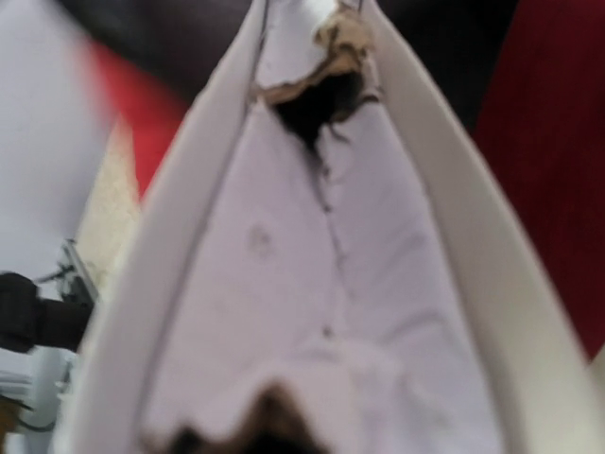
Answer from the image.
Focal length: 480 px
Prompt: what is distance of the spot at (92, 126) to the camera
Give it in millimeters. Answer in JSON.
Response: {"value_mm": 743}

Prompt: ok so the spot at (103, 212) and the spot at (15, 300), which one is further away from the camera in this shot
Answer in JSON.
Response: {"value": "spot at (103, 212)"}

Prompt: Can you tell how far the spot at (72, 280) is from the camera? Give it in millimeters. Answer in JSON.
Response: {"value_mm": 695}

